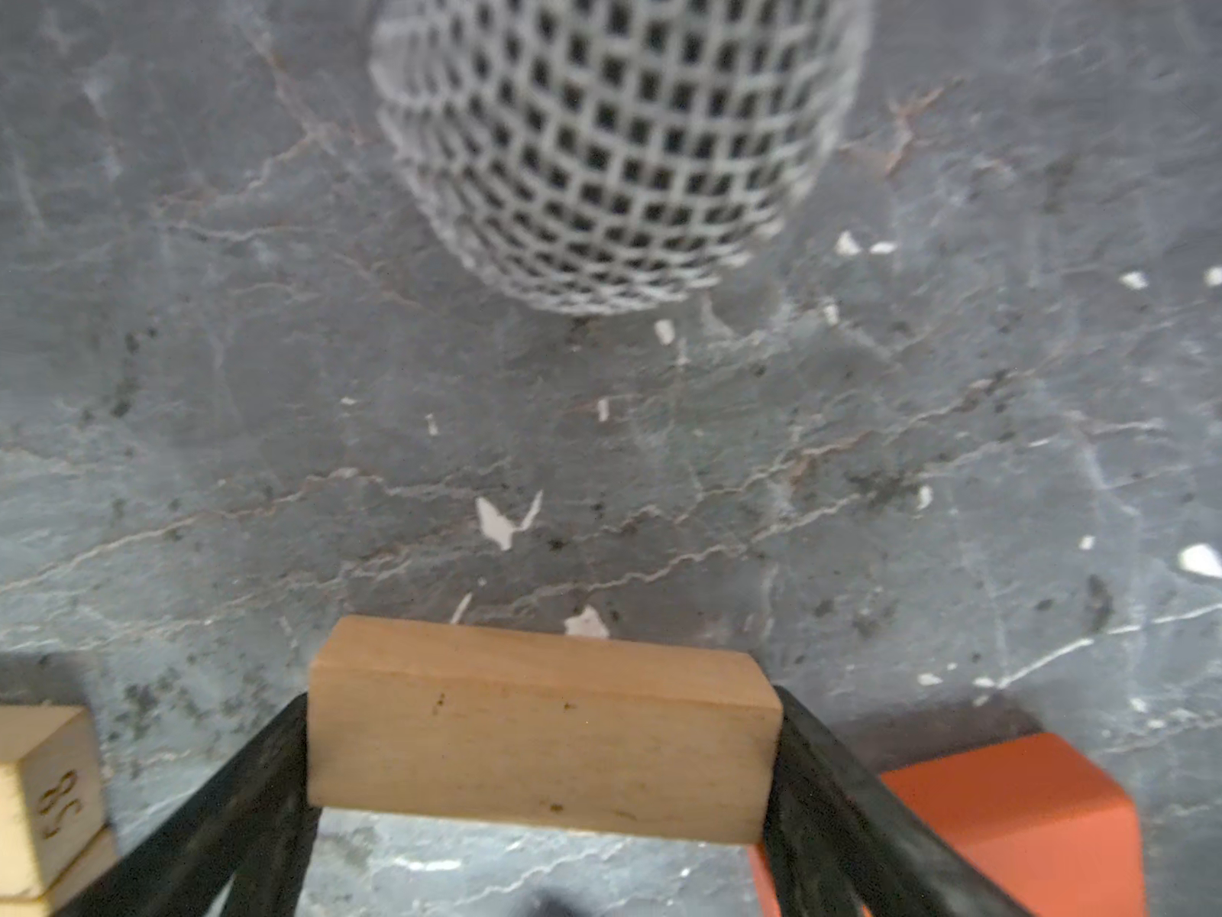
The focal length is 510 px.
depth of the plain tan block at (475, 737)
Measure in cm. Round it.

8 centimeters

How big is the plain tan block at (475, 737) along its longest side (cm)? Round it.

7 centimeters

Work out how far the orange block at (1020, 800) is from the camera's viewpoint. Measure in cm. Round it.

9 centimeters

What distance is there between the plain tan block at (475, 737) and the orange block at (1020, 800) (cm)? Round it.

9 centimeters

